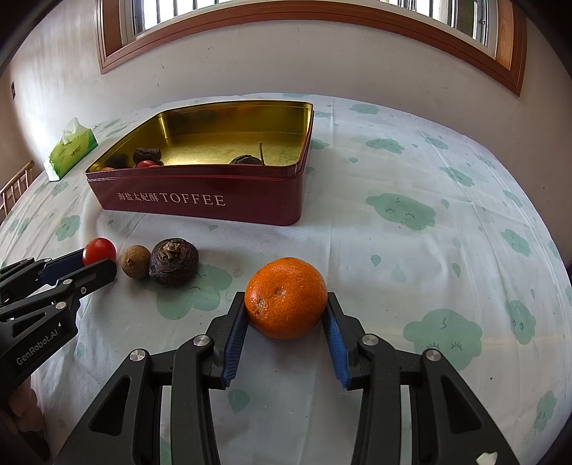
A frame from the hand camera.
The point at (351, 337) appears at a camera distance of 7.8 cm.
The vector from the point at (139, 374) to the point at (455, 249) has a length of 22.9 cm.
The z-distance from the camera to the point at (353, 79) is 45.8 cm.
